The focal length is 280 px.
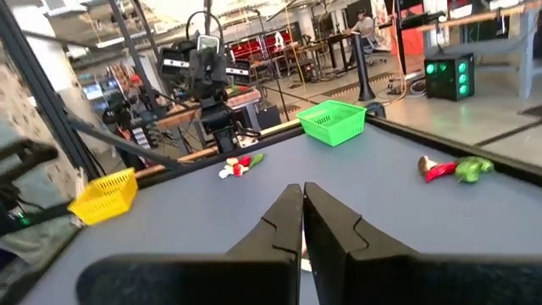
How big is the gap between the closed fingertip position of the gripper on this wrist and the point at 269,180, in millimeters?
489

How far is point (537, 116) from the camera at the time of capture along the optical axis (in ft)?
6.550

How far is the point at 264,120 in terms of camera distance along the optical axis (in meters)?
2.472

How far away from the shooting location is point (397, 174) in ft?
1.493

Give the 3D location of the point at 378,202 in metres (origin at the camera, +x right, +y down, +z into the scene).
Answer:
(0.158, 0.074, 0.399)

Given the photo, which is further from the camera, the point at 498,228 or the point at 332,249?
the point at 498,228

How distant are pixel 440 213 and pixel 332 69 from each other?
4492mm

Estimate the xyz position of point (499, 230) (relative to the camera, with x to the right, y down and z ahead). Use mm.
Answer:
(242, 82, 286)

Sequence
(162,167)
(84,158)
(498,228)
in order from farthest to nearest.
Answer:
(162,167)
(84,158)
(498,228)

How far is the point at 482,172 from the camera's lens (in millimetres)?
392

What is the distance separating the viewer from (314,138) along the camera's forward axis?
745mm

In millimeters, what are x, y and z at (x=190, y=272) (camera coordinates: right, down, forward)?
(-10, 15, 35)

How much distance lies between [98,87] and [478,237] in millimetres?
4388

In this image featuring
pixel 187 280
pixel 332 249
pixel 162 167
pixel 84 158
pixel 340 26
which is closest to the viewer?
pixel 187 280

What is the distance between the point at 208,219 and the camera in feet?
1.720

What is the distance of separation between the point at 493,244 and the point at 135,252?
1.715 ft

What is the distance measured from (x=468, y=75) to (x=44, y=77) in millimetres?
3302

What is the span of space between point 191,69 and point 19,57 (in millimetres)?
393

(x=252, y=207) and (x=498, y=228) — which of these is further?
(x=252, y=207)

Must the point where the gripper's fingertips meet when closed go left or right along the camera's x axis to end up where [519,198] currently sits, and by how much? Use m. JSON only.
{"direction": "right", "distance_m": 0.285}

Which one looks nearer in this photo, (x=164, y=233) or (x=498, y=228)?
(x=498, y=228)

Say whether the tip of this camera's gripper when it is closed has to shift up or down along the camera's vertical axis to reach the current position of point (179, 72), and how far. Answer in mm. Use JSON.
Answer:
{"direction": "up", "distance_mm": 183}

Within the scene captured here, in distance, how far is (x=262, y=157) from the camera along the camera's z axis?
2.358 feet

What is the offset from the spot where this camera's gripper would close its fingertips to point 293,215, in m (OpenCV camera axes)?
(-0.004, -0.001, -0.032)

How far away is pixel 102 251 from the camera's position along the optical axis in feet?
1.742

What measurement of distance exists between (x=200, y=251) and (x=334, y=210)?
0.407m

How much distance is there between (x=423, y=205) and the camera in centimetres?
36.0
